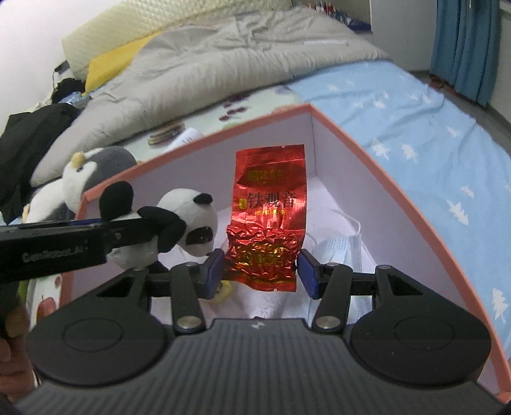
If someone looked at this image through the back of the sheet, on which side of the panda would they see the red foil tea packet near column 268, row 219, right or left? left
If a line-scan sensor read this frame column by column starting from the left edge, which would it capture first, the red foil tea packet near column 268, row 219 or the panda? the panda
